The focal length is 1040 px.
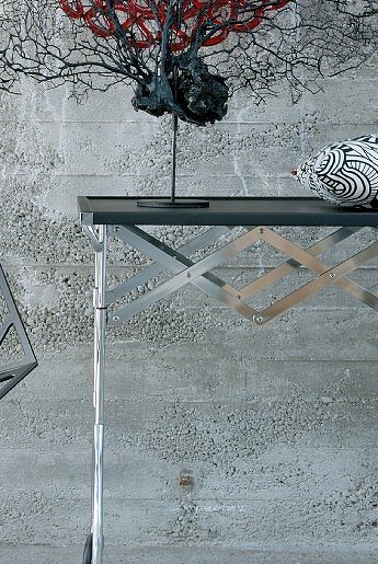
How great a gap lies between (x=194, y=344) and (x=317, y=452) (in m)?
0.36

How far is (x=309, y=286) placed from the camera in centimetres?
184

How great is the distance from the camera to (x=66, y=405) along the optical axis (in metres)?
2.32

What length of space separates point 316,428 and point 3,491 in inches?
27.8

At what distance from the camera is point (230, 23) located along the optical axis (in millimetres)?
1977

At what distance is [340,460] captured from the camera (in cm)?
236

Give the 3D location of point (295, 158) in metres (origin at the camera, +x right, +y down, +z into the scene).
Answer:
(0.23, -0.27, 2.29)

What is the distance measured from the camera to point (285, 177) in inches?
90.3

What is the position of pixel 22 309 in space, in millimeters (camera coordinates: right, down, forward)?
(-370, 61, 2302)

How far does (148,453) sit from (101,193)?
0.59 meters

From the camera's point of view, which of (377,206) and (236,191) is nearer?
(377,206)

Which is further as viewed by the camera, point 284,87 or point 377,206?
point 284,87

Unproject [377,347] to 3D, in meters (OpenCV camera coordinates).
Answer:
(0.42, 0.14, 2.36)

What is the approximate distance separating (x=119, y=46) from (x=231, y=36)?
373 millimetres

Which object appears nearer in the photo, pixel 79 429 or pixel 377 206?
pixel 377 206

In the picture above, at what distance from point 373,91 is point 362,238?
1.07 ft

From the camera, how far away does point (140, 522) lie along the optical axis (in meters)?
2.33

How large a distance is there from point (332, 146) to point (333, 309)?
62cm

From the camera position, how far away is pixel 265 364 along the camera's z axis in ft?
7.68

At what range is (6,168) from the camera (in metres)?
2.26

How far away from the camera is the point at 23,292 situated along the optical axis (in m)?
2.31
